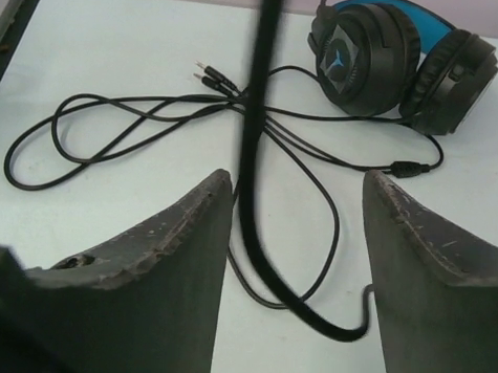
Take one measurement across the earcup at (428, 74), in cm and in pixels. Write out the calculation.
Physical size ≈ 8.8 cm
Edge pixels: (402, 113), (459, 29)
Apparent size = √((459 - 402)² + (113 - 29)²) = 102 px
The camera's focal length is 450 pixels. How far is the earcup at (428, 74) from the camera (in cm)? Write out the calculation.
Depth = focal length · physical size / apparent size = 450 · 8.8 / 102 = 38.8 cm
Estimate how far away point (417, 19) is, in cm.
52.1
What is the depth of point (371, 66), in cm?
36.5
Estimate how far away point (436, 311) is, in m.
0.067
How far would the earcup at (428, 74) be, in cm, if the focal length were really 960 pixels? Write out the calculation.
Depth = focal length · physical size / apparent size = 960 · 8.8 / 102 = 82.8 cm
